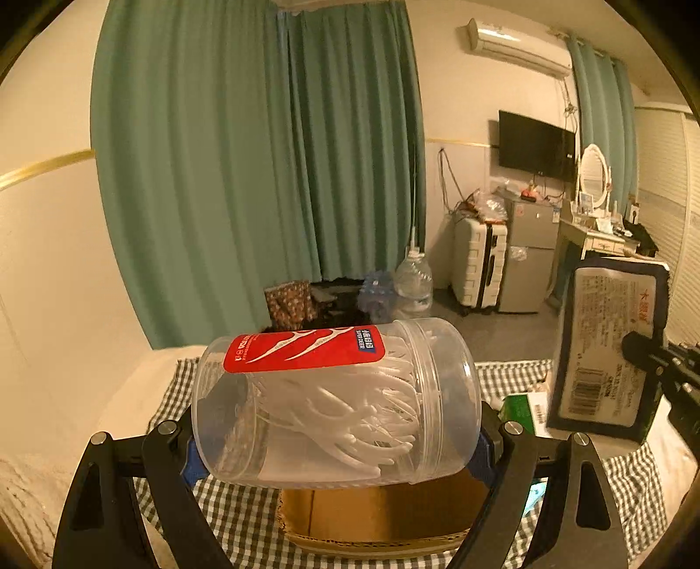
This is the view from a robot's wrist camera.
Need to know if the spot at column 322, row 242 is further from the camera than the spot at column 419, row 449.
Yes
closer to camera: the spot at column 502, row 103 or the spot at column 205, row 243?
The spot at column 205, row 243, I think.
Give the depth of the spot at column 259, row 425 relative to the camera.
Somewhere near 3.0 inches.
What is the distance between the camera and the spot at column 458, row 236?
Roughly 64.5 inches from the viewpoint.
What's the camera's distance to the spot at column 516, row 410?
About 12.0 inches.
